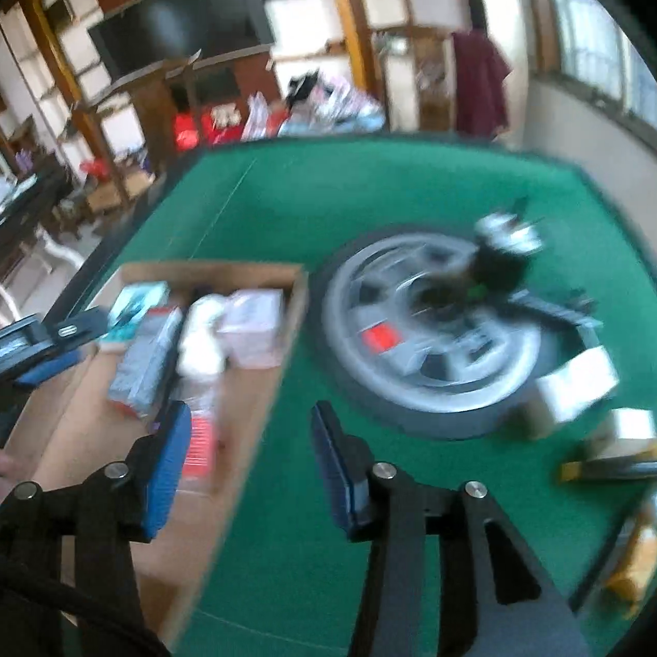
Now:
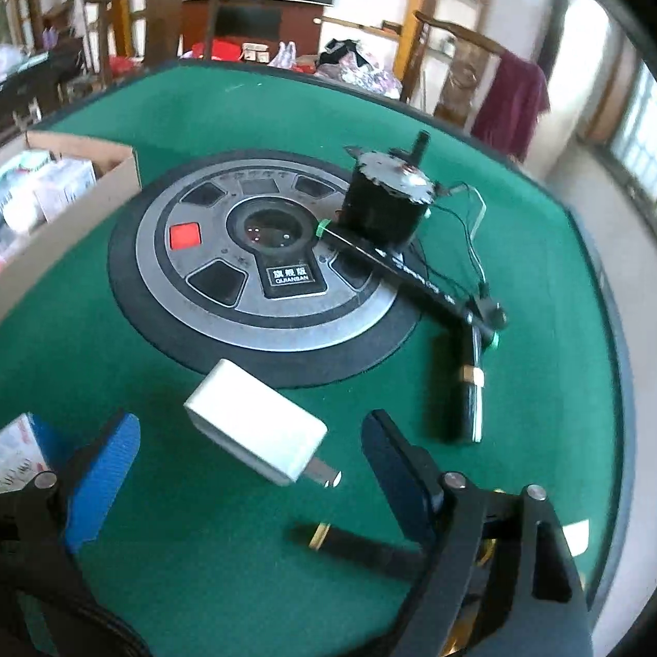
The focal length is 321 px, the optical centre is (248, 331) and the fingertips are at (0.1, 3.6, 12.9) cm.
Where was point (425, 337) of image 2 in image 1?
[559, 347]
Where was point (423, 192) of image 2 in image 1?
[530, 241]
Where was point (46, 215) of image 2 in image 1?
[237, 355]
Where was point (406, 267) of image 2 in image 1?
[537, 302]
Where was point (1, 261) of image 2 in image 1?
[209, 415]
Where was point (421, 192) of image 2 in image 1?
[530, 242]
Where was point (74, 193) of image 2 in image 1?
[277, 328]
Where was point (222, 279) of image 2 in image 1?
[433, 364]
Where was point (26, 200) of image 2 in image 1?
[204, 346]
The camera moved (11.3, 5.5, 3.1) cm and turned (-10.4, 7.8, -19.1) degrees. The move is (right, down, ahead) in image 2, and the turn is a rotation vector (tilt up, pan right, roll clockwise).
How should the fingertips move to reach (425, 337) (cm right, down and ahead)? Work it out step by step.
Same point in image 1: (559, 347)
Lens distortion: too large to triangulate
Estimated depth ≈ 17.5 cm
Right of the camera ≈ 10.8 cm
Down from the camera ≈ 0.4 cm
Offset = (right, down, depth) - fingertips = (10.8, 0.4, 17.5) - (0.1, 3.6, 12.9) = (10.7, -3.2, 4.6) cm
Between the fingers? no
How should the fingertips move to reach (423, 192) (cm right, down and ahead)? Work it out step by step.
Same point in image 1: (530, 241)
Lens distortion: too large to triangulate
Estimated depth ≈ 16.4 cm
Right of the camera ≈ 10.9 cm
Down from the camera ≈ -8.6 cm
Offset = (right, down, depth) - fingertips = (10.9, -8.6, 16.4) - (0.1, 3.6, 12.9) = (10.8, -12.2, 3.5) cm
Between the fingers? no
